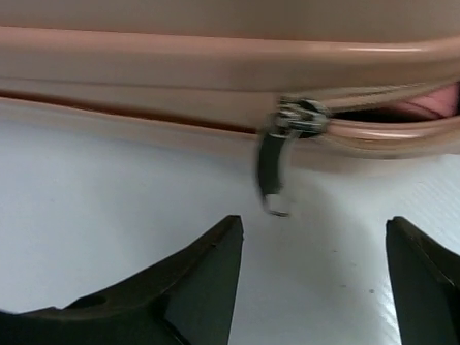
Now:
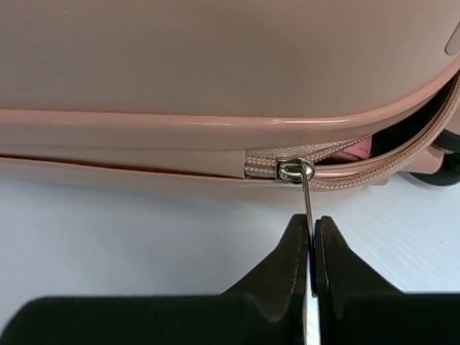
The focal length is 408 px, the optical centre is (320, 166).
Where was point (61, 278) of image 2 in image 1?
[130, 232]
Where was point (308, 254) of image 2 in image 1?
on the gripper
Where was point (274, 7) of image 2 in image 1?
out of view
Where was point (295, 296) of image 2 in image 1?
on the gripper
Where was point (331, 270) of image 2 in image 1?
on the gripper
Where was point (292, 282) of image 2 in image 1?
on the gripper
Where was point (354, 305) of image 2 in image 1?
on the gripper
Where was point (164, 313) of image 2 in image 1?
on the gripper
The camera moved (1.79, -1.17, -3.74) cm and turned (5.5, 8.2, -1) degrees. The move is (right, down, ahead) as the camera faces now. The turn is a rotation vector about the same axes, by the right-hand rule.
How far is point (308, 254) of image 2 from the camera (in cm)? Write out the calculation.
Same point in image 1: it moves with the camera, so can't triangulate
Estimated depth ≈ 10.8 cm
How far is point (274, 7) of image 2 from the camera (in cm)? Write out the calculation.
Same point in image 1: out of view, so can't triangulate
Estimated depth ≈ 9.7 cm
